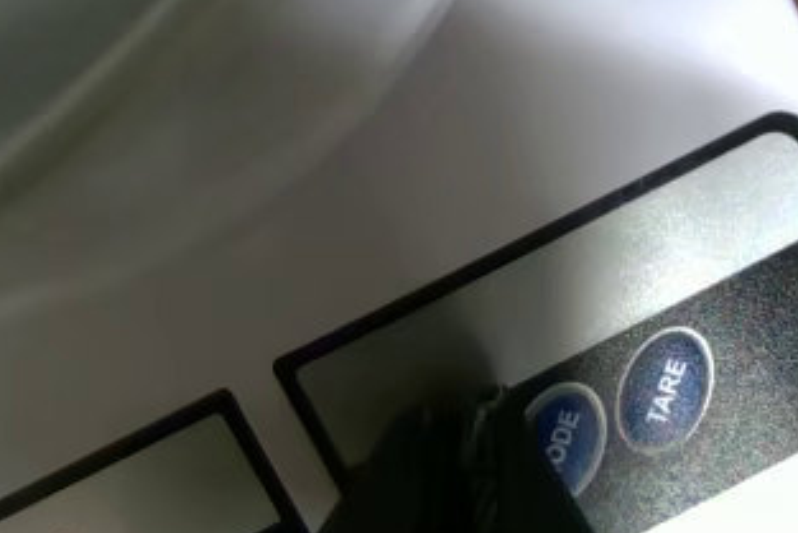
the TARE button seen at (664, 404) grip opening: 0.011 meters.
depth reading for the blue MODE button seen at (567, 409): 0.098 meters.
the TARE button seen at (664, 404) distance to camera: 0.099 meters.
